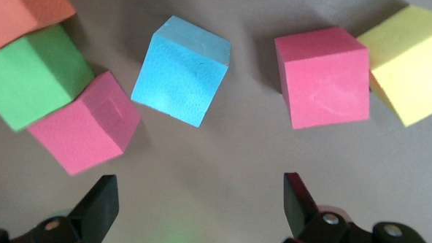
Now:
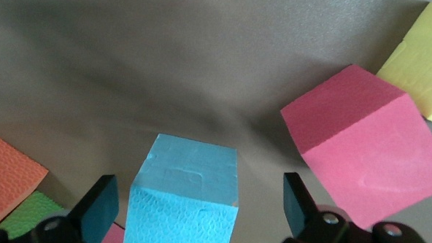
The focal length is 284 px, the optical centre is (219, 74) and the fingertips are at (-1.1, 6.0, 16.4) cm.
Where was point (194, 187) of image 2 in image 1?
[198, 49]
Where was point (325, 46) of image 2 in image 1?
[327, 5]
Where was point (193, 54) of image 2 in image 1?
out of view
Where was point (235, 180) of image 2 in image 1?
[227, 56]
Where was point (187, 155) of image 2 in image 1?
[194, 32]
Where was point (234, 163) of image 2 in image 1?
[228, 48]
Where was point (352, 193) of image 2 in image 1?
[303, 102]
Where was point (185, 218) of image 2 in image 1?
[187, 66]
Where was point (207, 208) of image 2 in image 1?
[205, 62]
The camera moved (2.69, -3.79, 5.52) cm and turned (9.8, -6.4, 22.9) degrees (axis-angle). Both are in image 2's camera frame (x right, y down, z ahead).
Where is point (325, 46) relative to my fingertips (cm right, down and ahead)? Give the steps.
Same point in image 1: (327, 5)
Lens distortion: small
Without the rotation = (327, 5) rotated by (-9.8, 6.4, -22.9) degrees = (332, 9)
Shift in y = 9 - 46 = -37 px
Pixels from centre = 9 - 74 = -65 px
Depth = (focal length × move down - pixels from centre × move ahead) / shift = (284 × (-3.79) - (-65) × 5.52) / (-37) = (-1076.36 - (-358.8)) / (-37) = -717.56 / (-37) = 19.4 cm
Right of the camera = (x - centre x) × depth / focal length = (325 - 219) × 19.4 / 284 = 7.2 cm
Down from the camera = (y - centre y) × depth / focal length = (46 - 74) × 19.4 / 284 = -1.9 cm
Offset = (right, down, depth) - fingertips = (7.2, -1.9, 19.4) - (-1.1, 6.0, 16.4) = (8.3, -7.9, 3.0) cm
Is that point where the fingertips would close? no
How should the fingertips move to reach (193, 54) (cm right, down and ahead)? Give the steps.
Same point in image 1: out of view, so can't triangulate
Estimated depth ≈ 19.3 cm
Right of the camera = (x - centre x) × depth / focal length = (193 - 219) × 19.3 / 284 = -1.8 cm
Down from the camera = (y - centre y) × depth / focal length = (54 - 74) × 19.3 / 284 = -1.4 cm
Offset = (right, down, depth) - fingertips = (-1.8, -1.4, 19.3) - (-1.1, 6.0, 16.4) = (-0.7, -7.4, 2.9) cm
Is that point where the fingertips would close? no
